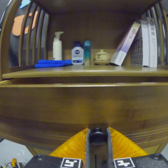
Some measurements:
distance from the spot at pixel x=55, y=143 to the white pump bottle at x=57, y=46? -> around 20.8 inches
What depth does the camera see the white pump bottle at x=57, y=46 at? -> around 21.5 inches
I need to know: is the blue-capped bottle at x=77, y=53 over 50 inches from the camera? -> no
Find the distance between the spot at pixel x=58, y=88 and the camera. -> around 5.5 inches
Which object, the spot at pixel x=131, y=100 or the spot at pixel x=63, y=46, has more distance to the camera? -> the spot at pixel x=63, y=46
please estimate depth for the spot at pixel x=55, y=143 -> around 6.2 inches
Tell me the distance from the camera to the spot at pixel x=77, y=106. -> around 5.8 inches
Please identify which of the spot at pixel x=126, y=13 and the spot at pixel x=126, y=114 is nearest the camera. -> the spot at pixel x=126, y=114
